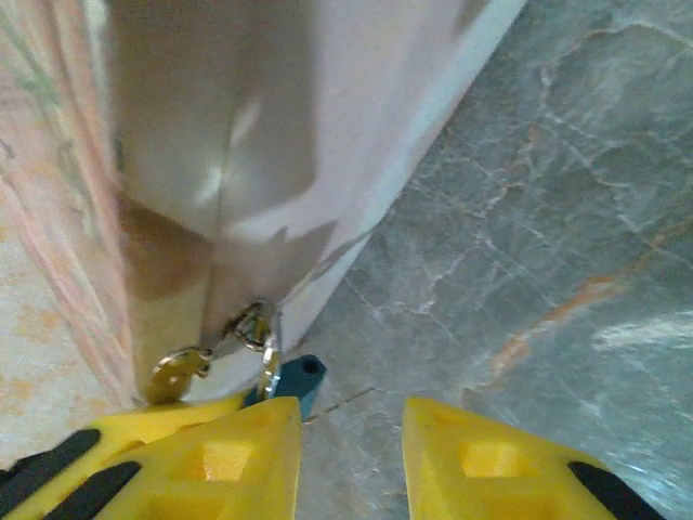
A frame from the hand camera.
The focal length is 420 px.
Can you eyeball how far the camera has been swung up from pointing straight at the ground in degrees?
54

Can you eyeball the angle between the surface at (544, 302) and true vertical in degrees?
90

